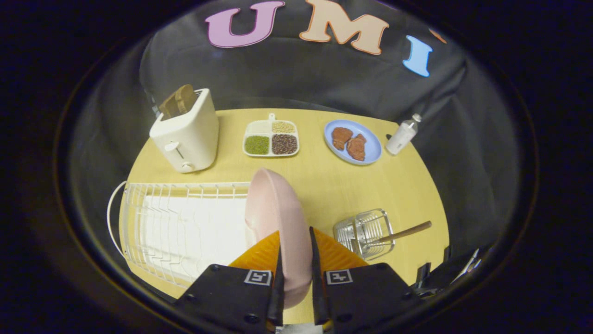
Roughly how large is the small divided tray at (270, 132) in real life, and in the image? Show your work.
Physical size ≈ 16.1 cm
Opposite edges: (244, 135), (298, 135)
Size in the image = 298 - 244 = 54 px
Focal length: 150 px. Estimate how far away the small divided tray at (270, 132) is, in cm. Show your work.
Distance = focal length * physical size / size in the image = 150 * 16.1 / 54 = 44.7 cm
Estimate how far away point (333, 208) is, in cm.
33.5
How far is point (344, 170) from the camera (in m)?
0.40
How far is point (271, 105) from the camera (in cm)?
63.5
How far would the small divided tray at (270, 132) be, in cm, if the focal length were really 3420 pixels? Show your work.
Distance = focal length * physical size / size in the image = 3420 * 16.1 / 54 = 1019.7 cm
